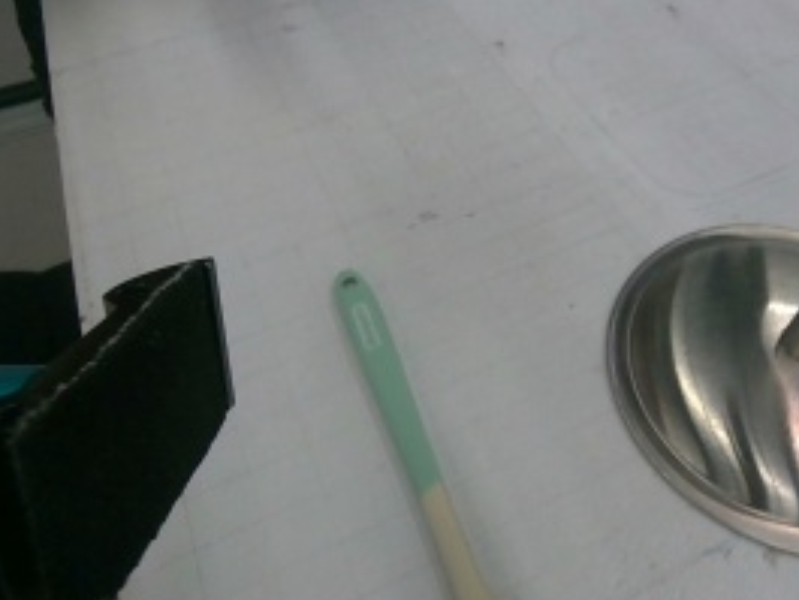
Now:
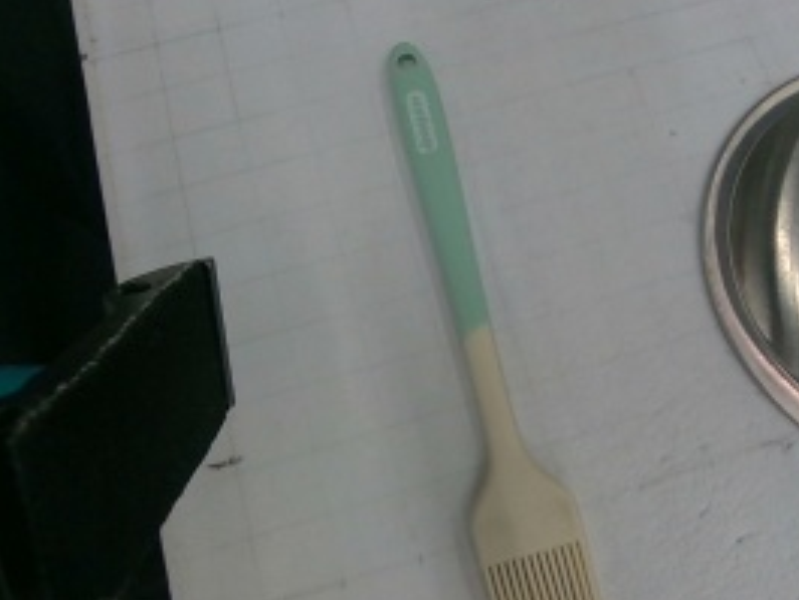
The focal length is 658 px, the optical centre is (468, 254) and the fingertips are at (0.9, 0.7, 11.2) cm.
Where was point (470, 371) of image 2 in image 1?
[430, 528]
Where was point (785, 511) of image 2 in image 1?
out of view
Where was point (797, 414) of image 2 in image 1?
[730, 520]
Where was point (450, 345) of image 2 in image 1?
[410, 508]
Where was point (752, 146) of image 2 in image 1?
[635, 303]
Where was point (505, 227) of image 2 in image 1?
[445, 400]
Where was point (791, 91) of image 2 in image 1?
[656, 258]
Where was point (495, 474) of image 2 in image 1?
out of view
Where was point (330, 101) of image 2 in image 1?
[288, 322]
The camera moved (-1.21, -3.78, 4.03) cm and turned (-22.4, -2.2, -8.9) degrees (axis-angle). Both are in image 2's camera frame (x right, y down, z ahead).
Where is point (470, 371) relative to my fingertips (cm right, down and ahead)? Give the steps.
Match in image 1: (430, 528)
Lens distortion: small
Without the rotation = (430, 528) rotated by (22.4, 2.2, 8.9) degrees = (438, 251)
Parallax in y = 251 - 371 = -120 px
Pixels from centre = 251 - 254 = -3 px
Depth = (focal length × move down - pixels from centre × move ahead) / parallax = (658 × (-3.78) - (-3) × 4.03) / (-120) = (-2487.24 - (-12.09)) / (-120) = -2475.15 / (-120) = 20.6 cm
Right of the camera = (x - centre x) × depth / focal length = (470 - 468) × 20.6 / 658 = 0.1 cm
Down from the camera = (y - centre y) × depth / focal length = (371 - 254) × 20.6 / 658 = 3.7 cm
From the fingertips = (right, down, depth) - fingertips = (0.1, 3.7, 20.6) - (0.9, 0.7, 11.2) = (-0.8, 3.0, 9.4) cm
Between the fingers? no
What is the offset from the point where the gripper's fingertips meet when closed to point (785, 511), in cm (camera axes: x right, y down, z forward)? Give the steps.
Match in image 1: out of view, so can't triangulate
Depth ≈ 20.2 cm
Right of the camera = (x - centre x) × depth / focal length = (785 - 468) × 20.2 / 658 = 9.7 cm
Down from the camera = (y - centre y) × depth / focal length = (511 - 254) × 20.2 / 658 = 7.9 cm
From the fingertips = (right, down, depth) - fingertips = (9.7, 7.9, 20.2) - (0.9, 0.7, 11.2) = (8.8, 7.2, 9.0) cm
Between the fingers? no
